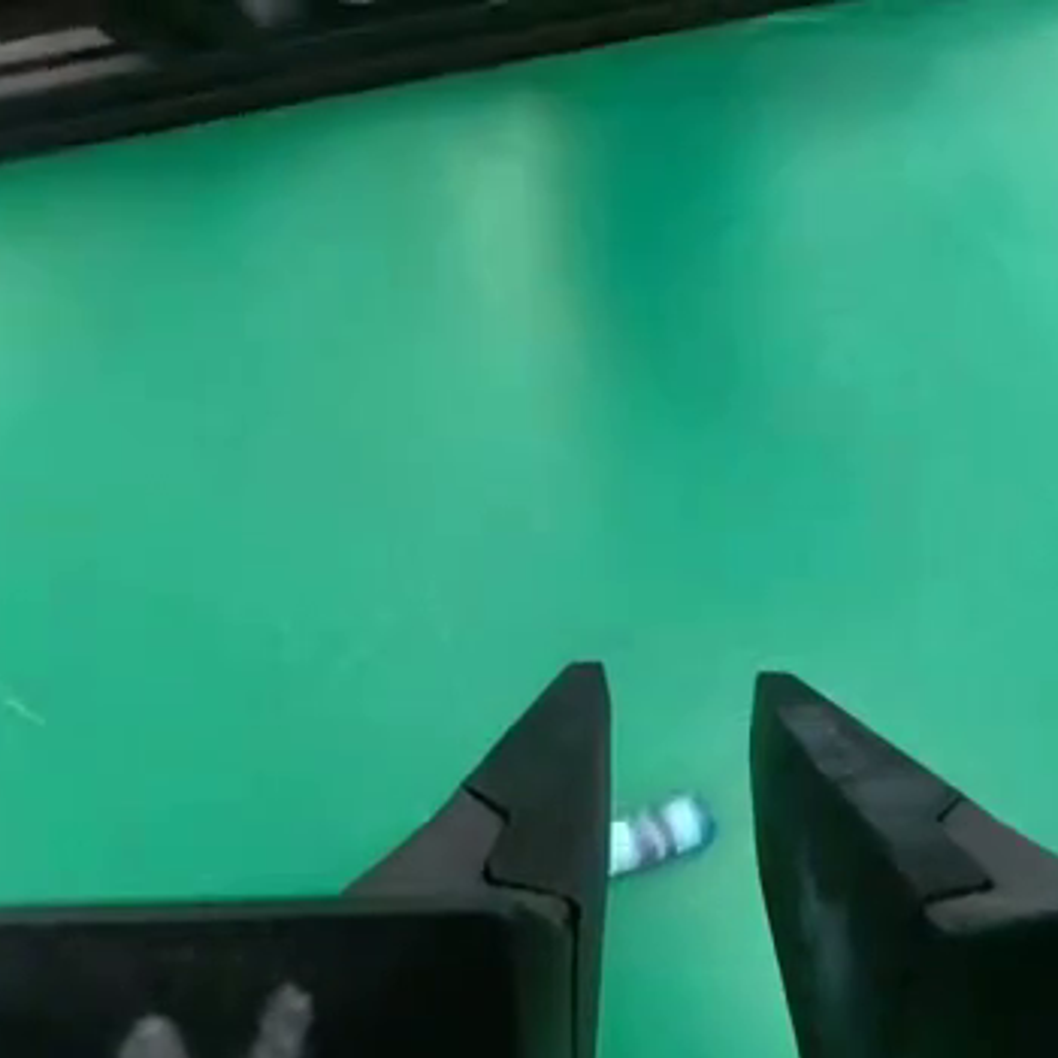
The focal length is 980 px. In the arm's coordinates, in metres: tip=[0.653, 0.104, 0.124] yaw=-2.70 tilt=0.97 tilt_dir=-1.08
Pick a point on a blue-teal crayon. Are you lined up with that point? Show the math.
Blue-teal crayon: pixel (660, 838)
Spot straight below the gripper: (684, 901)
Error right in the picture ≈ -0.003 m
Error up in the picture ≈ 0.009 m
Picture right, in the arm's axes = (cos(yaw), sin(yaw)) = (cos(-2.70), sin(-2.70)) = (-0.904, -0.427)
Picture up, in the arm's axes = (-sin(yaw), cos(yaw)) = (0.427, -0.904)
Move = error right × picture right + error up × picture up = -0.003 × (-0.904, -0.427) + 0.009 × (0.427, -0.904) = (0.007, -0.007) m
New position = tip + move = (0.653, 0.104) + (0.007, -0.007) = (0.660, 0.097) m
Distance to move = √(0.007² + (-0.007)²) = 0.010 m
Lined up (within 0.02 m)? 0.010 < 0.02, so yes
